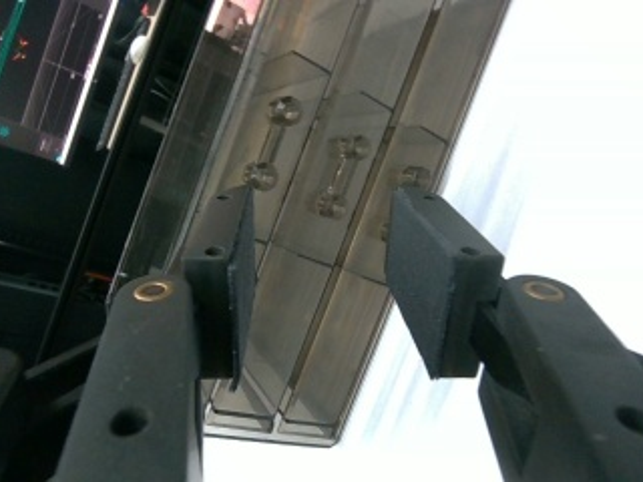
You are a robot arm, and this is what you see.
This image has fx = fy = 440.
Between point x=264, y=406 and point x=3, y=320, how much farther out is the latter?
My estimate is 90.0 cm.
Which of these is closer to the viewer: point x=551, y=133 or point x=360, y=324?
Point x=551, y=133, by the look of it.
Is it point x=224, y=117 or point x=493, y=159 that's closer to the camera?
That's point x=224, y=117.
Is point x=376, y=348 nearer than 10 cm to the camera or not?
no
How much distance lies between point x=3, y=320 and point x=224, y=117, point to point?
Best guess: 125.9 cm.
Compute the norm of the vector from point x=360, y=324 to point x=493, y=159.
About 9.2 cm apart.
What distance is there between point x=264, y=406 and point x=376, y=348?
I get 6.0 cm.
